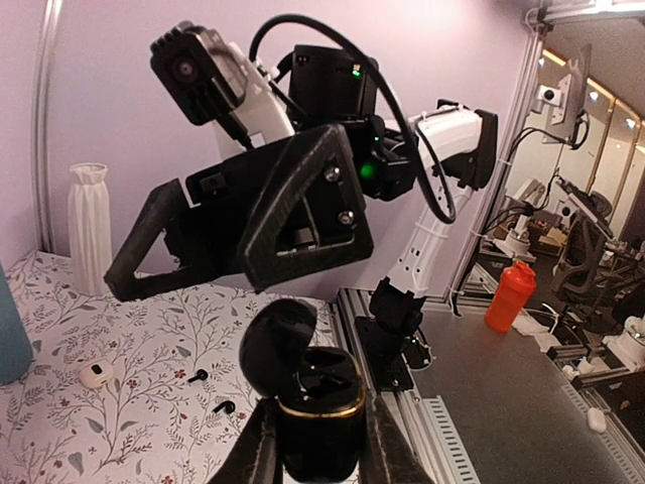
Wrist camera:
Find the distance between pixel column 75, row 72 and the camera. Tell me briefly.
Depth: 530mm.
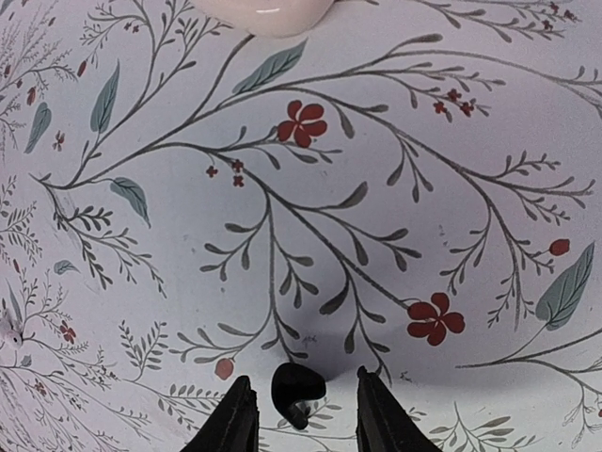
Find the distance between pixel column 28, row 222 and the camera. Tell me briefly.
Depth: 138mm.
